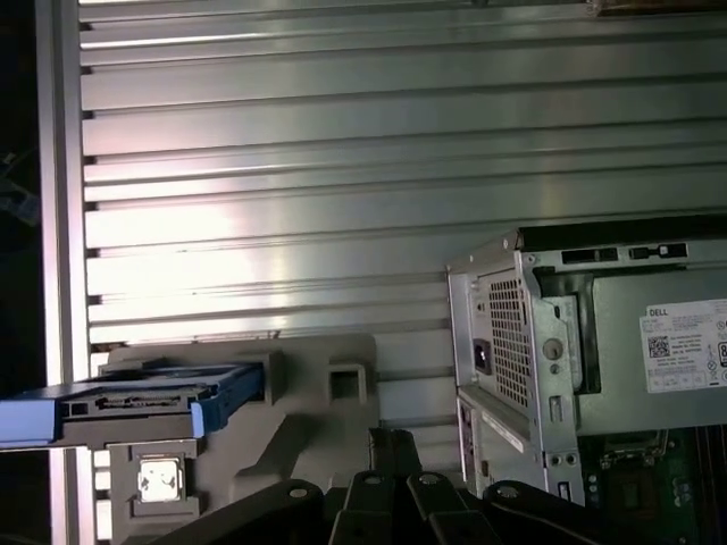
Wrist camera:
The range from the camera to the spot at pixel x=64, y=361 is 36.9 cm.
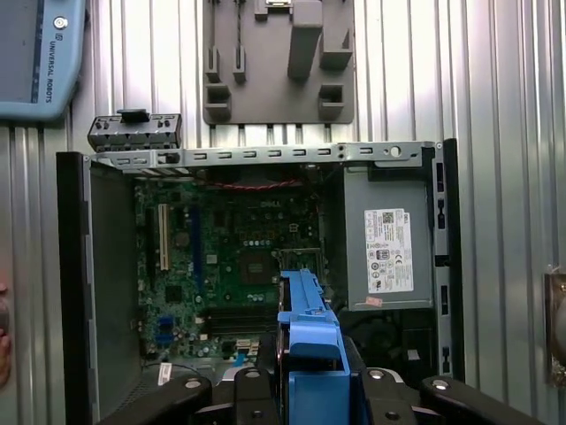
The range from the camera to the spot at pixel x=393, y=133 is 48.9 cm.
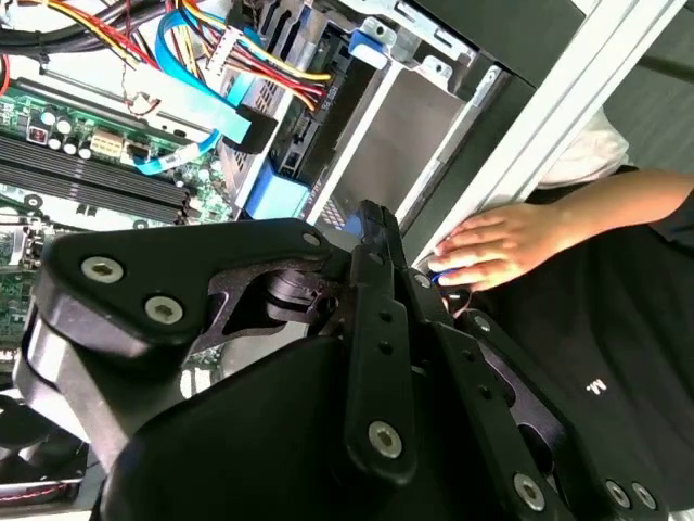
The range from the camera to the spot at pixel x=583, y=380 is 65.6 cm.
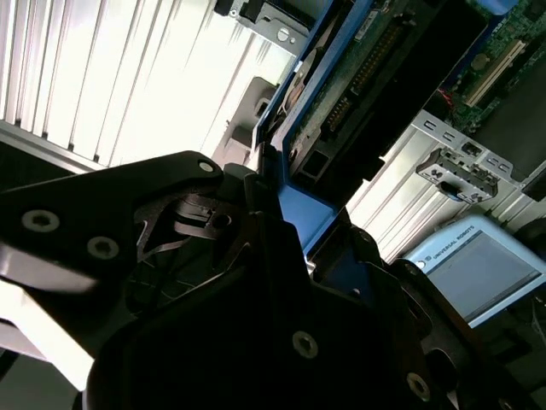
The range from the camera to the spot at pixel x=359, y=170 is 12.8 cm.
